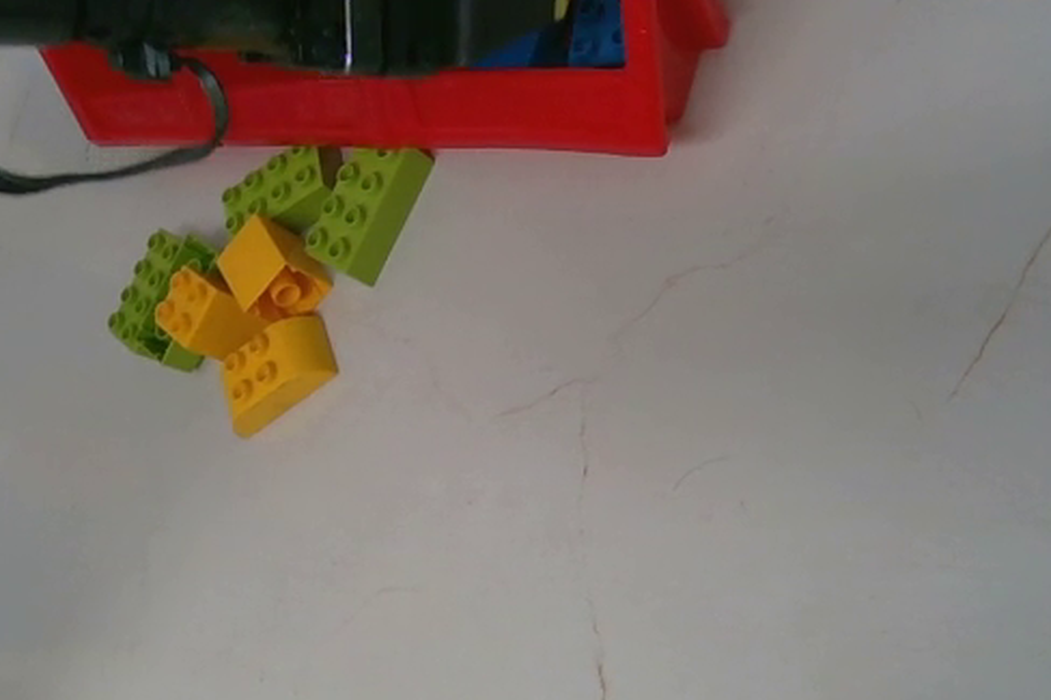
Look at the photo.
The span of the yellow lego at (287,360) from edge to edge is 3.4cm.
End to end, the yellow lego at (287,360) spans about 5.5cm.
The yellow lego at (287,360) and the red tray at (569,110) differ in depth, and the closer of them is the red tray.
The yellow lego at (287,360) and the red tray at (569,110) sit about 16.6cm from each other.
